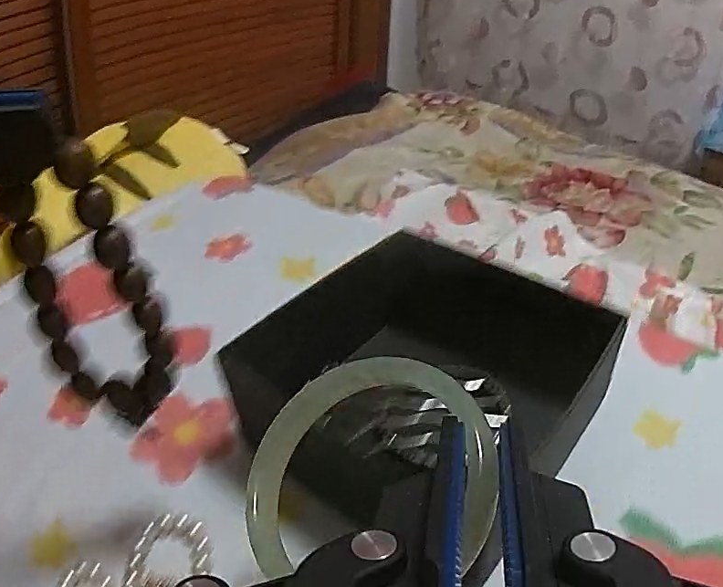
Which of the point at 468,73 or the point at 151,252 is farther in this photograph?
the point at 468,73

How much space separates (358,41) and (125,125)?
2.730 ft

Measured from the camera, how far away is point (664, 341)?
294mm

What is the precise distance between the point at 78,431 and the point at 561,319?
0.824ft

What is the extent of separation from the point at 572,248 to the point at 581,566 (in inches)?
34.67

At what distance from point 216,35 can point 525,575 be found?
3.715ft

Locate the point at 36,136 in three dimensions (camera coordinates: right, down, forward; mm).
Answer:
(-81, -37, 116)

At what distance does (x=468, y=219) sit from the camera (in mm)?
964

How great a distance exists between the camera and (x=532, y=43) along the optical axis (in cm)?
193.1

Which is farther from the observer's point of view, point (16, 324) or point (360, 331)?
point (16, 324)

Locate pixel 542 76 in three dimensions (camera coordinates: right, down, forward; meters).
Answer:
(0.669, -0.846, 1.975)

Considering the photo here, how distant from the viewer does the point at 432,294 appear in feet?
0.965

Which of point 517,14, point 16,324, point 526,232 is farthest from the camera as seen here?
point 517,14

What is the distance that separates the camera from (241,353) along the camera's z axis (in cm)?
23.3

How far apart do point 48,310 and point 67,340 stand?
1.2 centimetres

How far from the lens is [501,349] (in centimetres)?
27.5

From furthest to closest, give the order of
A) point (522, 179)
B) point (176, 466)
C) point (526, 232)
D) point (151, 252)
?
point (522, 179), point (526, 232), point (151, 252), point (176, 466)

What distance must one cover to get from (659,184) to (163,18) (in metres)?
1.093

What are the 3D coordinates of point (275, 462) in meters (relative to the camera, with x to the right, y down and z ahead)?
(-0.023, 0.042, 0.137)

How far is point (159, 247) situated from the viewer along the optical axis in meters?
0.409

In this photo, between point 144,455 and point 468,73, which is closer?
point 144,455

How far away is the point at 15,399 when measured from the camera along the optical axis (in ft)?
0.928

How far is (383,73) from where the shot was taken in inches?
91.77
